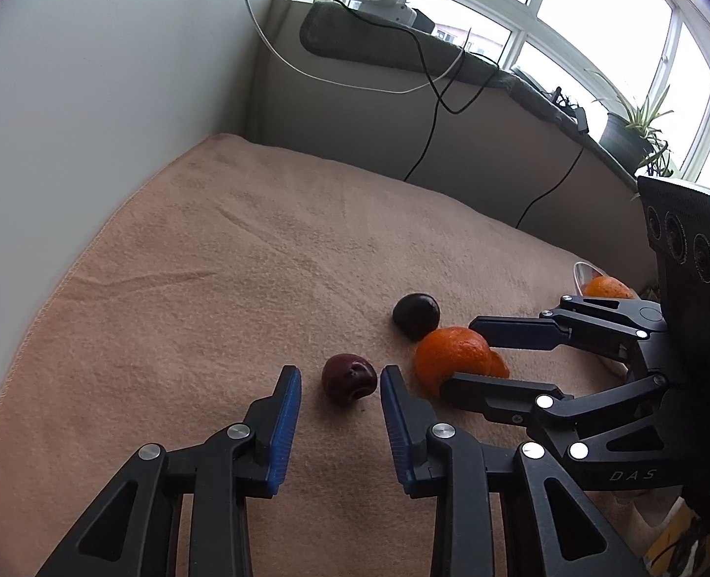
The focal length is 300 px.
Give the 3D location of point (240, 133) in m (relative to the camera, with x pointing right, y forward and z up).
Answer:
(-0.168, 0.386, 0.233)

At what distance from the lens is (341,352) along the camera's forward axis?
150mm

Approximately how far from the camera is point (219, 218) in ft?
0.620

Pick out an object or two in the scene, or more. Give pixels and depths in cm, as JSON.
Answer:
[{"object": "dark red plum", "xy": [350, 378], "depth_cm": 12.3}, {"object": "peach towel", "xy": [200, 289], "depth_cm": 14.7}, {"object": "mandarin", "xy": [499, 365], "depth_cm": 15.2}]

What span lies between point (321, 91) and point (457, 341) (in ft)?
1.284

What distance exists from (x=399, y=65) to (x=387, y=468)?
446 millimetres

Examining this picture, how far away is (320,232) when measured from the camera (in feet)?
0.696

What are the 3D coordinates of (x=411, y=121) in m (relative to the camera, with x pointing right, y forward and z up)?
(0.084, 0.388, 0.243)

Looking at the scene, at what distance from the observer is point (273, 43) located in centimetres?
31.0

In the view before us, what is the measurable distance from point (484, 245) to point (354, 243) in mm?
147

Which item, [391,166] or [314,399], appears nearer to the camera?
[314,399]

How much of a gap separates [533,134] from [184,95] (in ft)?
1.604

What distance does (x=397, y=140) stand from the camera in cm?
41.0

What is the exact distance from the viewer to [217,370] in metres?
0.121

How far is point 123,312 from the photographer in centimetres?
11.9

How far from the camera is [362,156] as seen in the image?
43.1cm

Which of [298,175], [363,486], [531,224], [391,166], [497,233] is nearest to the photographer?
[363,486]
